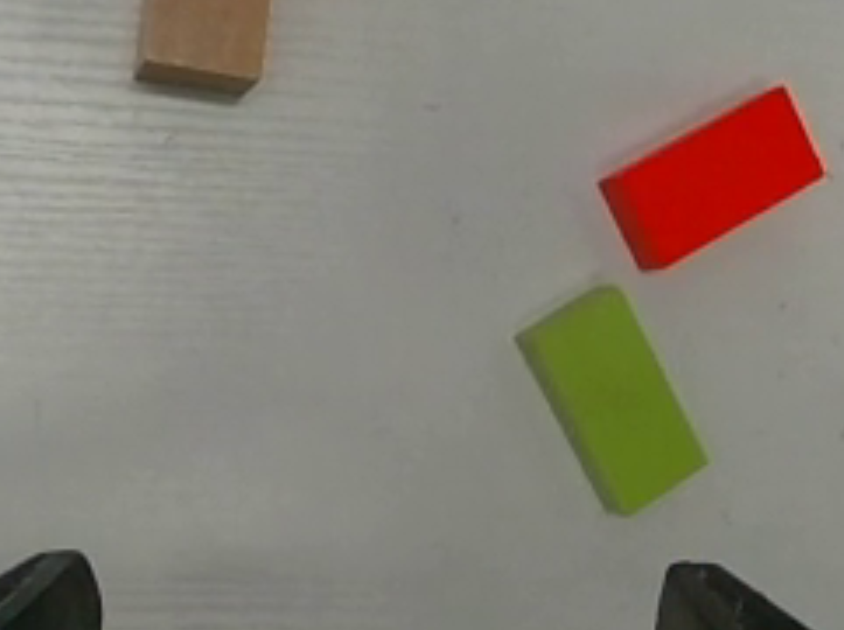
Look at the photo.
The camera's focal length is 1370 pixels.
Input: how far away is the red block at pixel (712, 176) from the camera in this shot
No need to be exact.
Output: 32 cm.
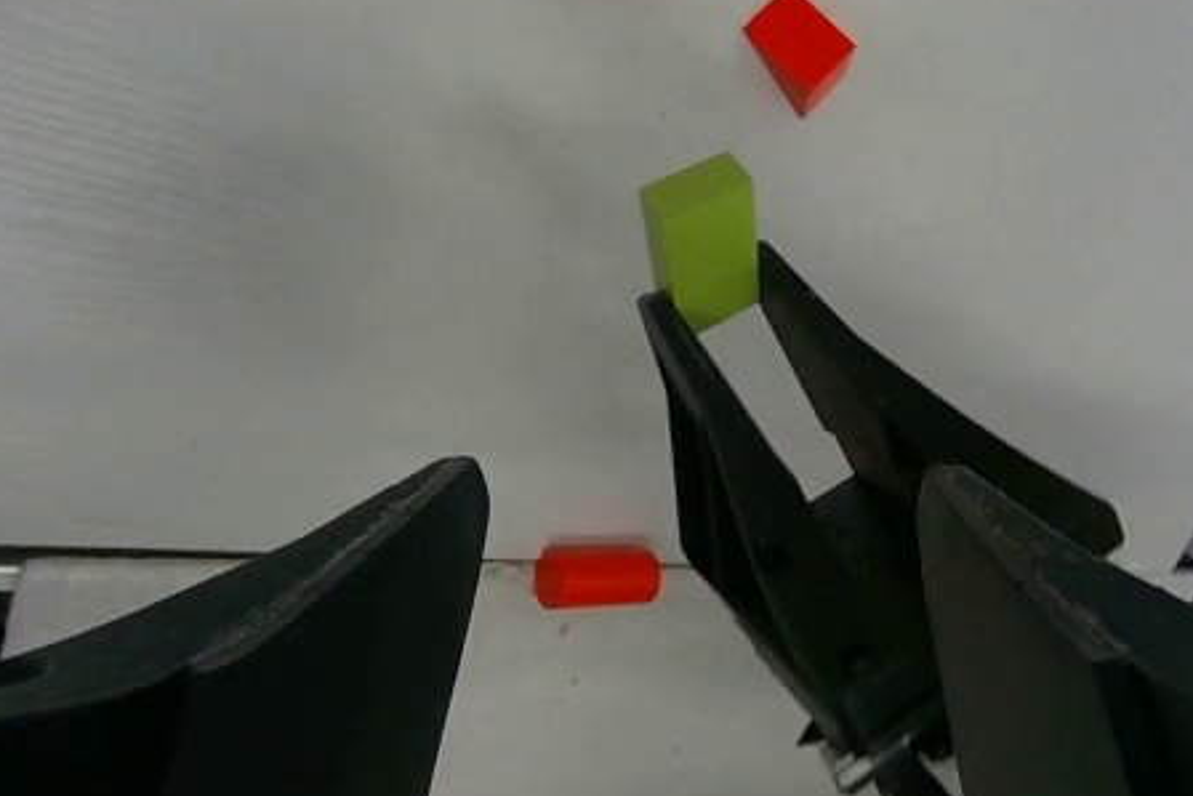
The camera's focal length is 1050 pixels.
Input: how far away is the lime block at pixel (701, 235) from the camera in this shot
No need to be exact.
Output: 25 cm.
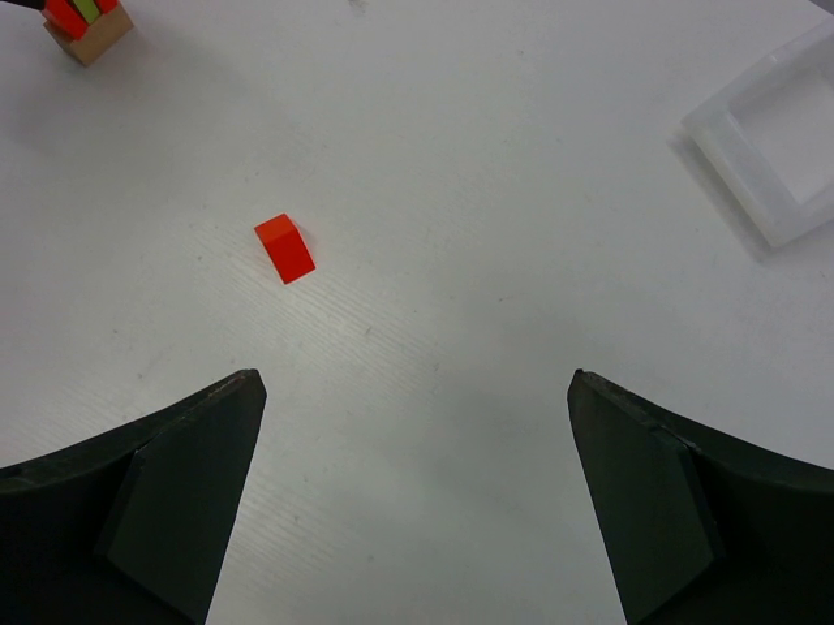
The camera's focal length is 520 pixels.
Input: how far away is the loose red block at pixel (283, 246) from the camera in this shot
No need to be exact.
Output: 35 cm.
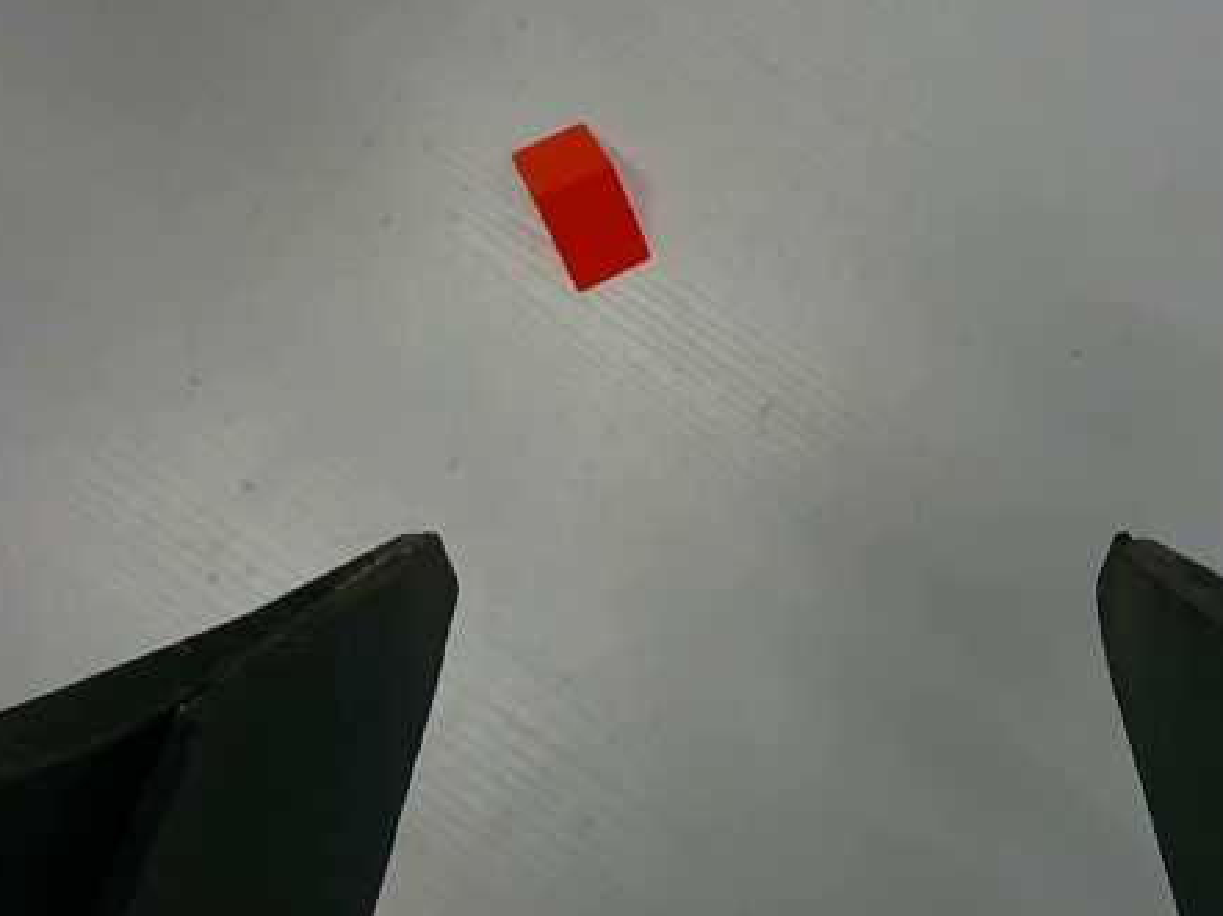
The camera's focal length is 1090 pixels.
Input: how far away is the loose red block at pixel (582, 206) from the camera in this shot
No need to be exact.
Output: 31 cm.
